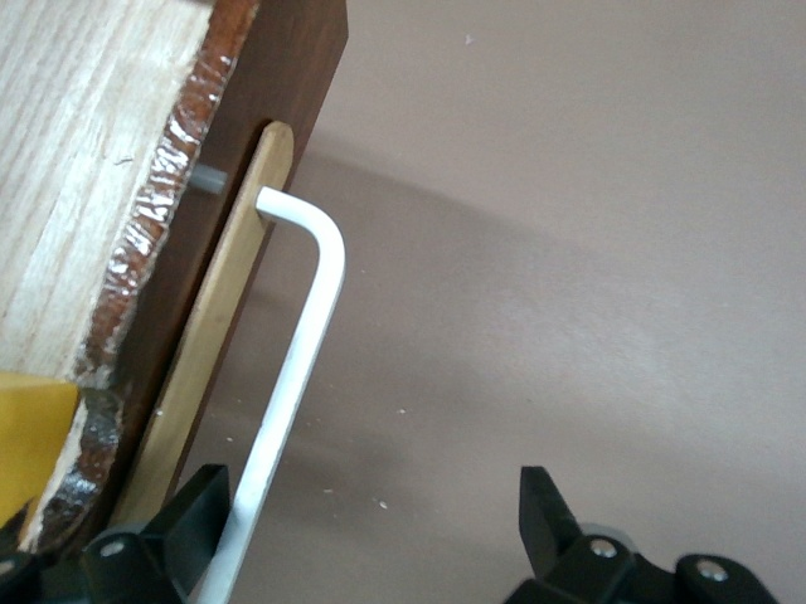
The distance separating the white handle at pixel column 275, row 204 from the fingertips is 10.0 centimeters.
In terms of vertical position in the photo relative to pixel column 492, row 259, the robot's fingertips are further down.
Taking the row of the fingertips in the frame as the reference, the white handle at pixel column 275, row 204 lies above it.
